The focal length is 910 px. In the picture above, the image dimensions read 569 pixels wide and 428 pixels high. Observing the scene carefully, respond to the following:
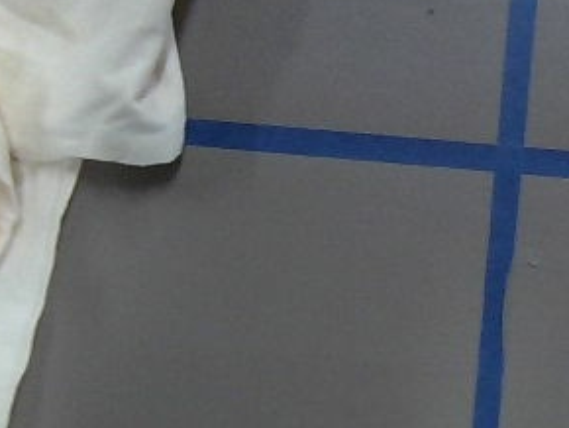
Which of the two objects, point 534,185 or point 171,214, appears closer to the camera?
point 534,185

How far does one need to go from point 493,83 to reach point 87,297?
17.0 centimetres

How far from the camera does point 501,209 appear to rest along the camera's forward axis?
0.326m

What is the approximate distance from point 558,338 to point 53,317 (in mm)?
187

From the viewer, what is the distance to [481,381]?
32.4 cm

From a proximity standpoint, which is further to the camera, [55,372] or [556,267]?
[55,372]

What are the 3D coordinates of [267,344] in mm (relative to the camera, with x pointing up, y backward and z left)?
(-48, -338, 6)

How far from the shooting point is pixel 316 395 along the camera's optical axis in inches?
13.15

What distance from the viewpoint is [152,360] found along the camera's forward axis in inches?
13.59

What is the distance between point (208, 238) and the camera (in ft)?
1.127

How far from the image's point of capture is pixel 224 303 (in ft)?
1.120

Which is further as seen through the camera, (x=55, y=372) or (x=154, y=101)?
(x=55, y=372)

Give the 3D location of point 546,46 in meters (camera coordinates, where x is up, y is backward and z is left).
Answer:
(0.062, -0.326, -0.096)

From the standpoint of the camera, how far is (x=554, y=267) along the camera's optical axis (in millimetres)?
321

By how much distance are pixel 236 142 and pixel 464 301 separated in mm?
103

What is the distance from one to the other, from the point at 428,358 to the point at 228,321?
7.5cm

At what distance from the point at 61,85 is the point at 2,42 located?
35mm

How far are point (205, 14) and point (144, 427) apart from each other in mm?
154

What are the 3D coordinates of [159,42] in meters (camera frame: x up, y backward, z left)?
(0.059, -0.326, 0.042)

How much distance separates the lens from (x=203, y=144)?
1.134 feet

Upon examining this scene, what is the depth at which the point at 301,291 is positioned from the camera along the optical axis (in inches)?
13.26
